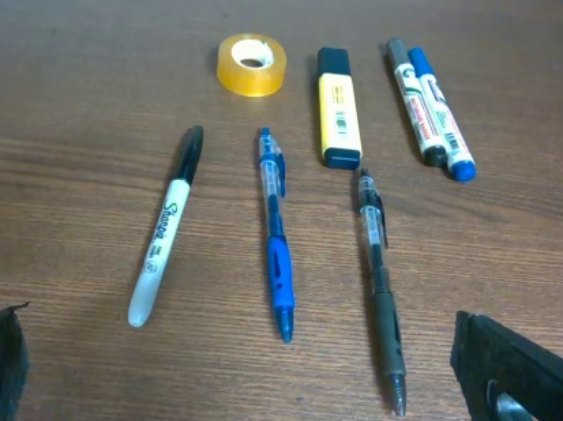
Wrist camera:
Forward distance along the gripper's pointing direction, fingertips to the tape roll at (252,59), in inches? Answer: The tape roll at (252,59): 11.3 in.
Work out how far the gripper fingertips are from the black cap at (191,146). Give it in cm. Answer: Close to 19.9 cm.
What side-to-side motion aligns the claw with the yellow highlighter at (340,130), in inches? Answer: Close to 2.5 in right.
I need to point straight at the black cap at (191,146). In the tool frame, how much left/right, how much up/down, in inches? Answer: It's 1.4 in left and 1.2 in down in the gripper's frame.
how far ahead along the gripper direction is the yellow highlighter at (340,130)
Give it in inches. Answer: 8.4 in in the pointing direction.
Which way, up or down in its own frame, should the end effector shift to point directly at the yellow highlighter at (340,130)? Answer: Go down.
